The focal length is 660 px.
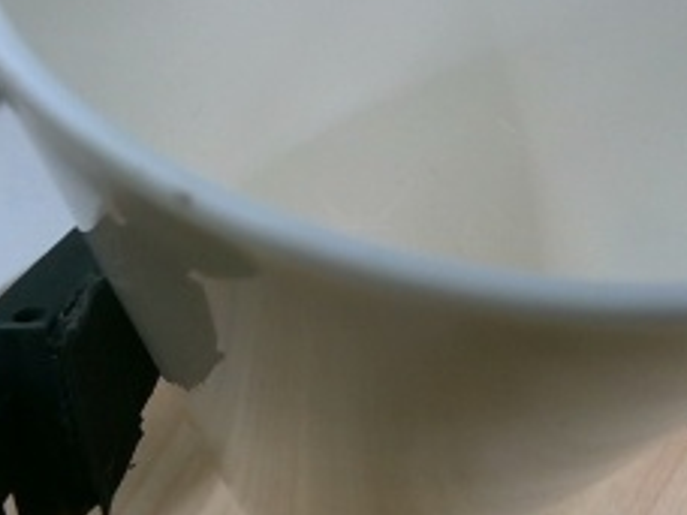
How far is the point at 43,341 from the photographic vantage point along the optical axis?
71 millimetres

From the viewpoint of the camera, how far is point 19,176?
239 millimetres

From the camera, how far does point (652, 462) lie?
0.194 metres

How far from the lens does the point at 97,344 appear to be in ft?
0.253

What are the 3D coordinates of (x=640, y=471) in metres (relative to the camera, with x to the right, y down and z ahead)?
(0.088, 0.064, 0.192)

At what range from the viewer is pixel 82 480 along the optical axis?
0.077 metres

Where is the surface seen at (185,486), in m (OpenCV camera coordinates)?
(-0.046, 0.067, 0.192)

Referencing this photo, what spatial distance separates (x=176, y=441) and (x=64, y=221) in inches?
3.43

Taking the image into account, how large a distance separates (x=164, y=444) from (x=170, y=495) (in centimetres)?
1.6

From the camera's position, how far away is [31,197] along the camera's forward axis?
234mm

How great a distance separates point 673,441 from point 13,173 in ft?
0.793

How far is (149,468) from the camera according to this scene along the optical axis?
0.195 meters

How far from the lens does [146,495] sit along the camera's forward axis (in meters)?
0.191

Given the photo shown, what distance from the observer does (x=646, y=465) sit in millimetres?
193

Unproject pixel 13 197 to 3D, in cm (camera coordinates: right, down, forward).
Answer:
(-11.7, -2.1, 23.4)
